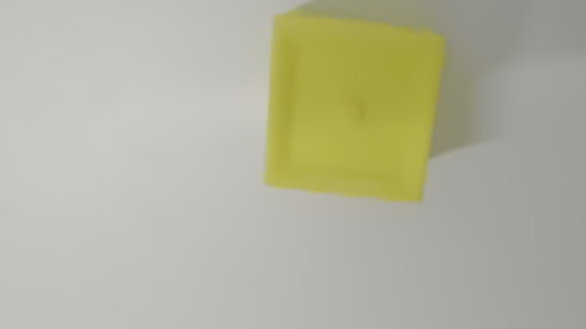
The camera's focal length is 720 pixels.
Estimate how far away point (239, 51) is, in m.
0.272
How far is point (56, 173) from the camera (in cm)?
28.7
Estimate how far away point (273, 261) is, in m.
0.301
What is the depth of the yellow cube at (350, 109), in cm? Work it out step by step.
Physical size ≈ 5.4 cm
Edges: (340, 192), (361, 22)
Size in pixels = sqrt((361 - 340)^2 + (192 - 22)^2) = 171 px
Depth = focal length * physical size / size in pixels = 720 * 5.4 / 171 = 22.7 cm
